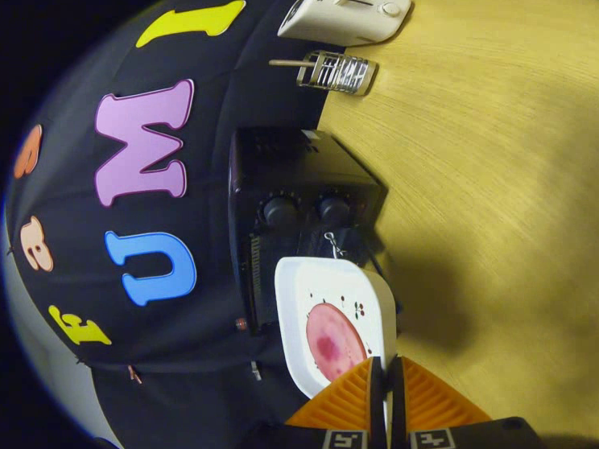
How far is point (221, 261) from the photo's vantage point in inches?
34.32

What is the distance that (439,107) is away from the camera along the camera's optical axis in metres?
0.22

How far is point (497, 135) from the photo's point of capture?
157mm

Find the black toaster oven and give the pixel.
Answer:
(298, 194)

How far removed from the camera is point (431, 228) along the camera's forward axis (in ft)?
0.80

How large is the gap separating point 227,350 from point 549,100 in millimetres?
1175

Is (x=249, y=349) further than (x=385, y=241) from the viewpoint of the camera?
Yes

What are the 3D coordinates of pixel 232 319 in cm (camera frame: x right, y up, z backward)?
(-30.7, -42.4, -98.9)

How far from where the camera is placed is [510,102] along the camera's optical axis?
13.8 cm

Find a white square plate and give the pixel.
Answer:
[298,290]

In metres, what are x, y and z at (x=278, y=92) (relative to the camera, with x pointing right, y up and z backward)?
(-0.097, 0.433, -0.661)

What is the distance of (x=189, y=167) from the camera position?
685 millimetres

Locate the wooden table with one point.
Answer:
(551, 194)

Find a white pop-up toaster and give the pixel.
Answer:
[346, 10]

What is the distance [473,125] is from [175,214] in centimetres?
77.5

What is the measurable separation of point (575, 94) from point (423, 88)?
0.18 metres

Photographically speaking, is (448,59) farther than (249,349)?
No

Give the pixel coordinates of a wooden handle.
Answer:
[291, 63]

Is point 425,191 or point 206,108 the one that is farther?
point 206,108

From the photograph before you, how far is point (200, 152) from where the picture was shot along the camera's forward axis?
0.68 metres

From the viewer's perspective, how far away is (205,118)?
0.63 m

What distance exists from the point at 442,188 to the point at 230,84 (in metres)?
0.66
